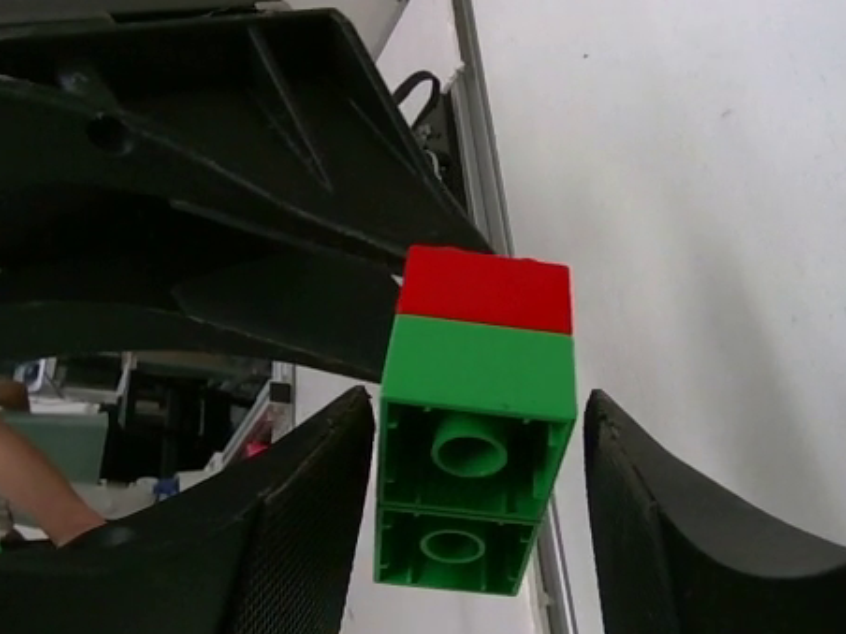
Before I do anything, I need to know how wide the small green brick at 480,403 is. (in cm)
3.1 centimeters.

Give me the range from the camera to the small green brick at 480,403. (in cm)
11.7 centimeters.

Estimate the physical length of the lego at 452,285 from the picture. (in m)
0.031 meters.

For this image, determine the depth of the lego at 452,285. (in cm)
13.5 centimeters.

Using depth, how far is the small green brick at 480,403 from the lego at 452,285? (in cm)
2.7 centimeters.

